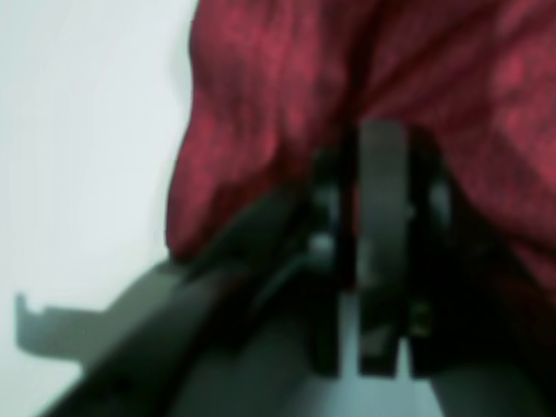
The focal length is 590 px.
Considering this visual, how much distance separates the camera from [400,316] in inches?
3.85

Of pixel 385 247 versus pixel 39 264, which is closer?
pixel 385 247

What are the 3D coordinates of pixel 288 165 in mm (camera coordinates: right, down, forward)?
(3, -9, 127)

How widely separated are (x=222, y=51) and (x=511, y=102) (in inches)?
2.48

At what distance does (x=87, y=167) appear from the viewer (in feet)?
0.496

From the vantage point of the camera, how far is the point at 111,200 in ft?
0.487

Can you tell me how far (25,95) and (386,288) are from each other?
0.354 feet

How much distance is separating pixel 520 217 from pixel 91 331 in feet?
0.340

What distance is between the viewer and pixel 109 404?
64 mm

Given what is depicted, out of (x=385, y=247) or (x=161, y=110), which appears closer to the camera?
(x=385, y=247)

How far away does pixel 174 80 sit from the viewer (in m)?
0.142

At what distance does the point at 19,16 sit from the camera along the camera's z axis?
158 mm

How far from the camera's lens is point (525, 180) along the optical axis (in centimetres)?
11.5

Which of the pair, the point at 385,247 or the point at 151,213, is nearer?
the point at 385,247

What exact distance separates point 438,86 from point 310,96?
2.7cm

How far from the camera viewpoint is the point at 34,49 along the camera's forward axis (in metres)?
0.157

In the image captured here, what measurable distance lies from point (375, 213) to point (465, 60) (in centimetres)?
4.4

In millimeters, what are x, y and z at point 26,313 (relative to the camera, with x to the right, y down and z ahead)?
(-61, 26, 159)

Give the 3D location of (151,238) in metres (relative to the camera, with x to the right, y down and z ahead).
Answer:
(-0.028, 0.007, 0.145)

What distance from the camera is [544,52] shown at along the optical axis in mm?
112

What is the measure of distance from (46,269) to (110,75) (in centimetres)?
5.0
